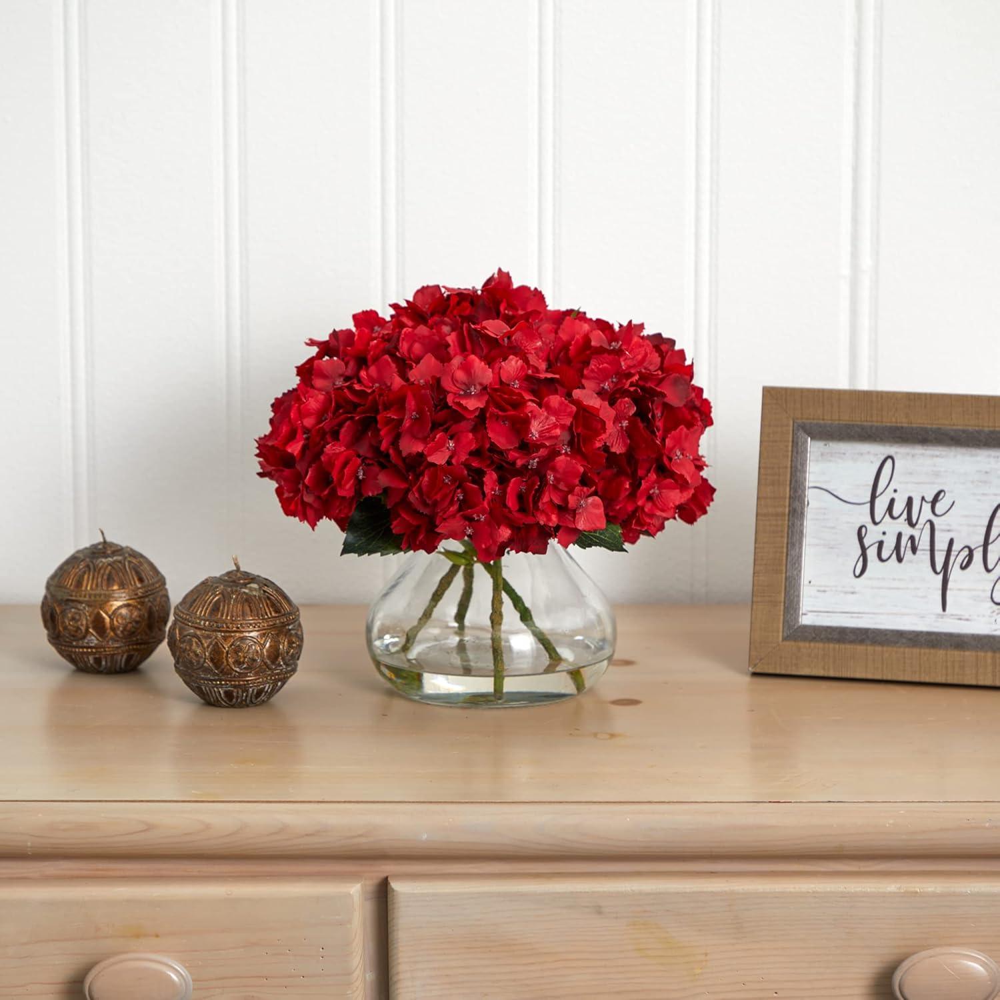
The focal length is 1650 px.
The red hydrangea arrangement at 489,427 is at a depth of 84.7 cm.
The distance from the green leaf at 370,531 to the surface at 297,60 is 38.7 cm.
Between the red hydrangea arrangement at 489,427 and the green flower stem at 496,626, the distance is 13.7 cm.
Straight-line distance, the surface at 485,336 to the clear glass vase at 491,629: 17.4 cm.
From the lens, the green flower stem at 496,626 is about 93.0 cm away.
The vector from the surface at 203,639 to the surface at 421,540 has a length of 13.6 cm.
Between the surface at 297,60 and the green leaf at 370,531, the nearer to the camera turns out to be the green leaf at 370,531.
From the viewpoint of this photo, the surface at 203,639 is 90.4 cm away.
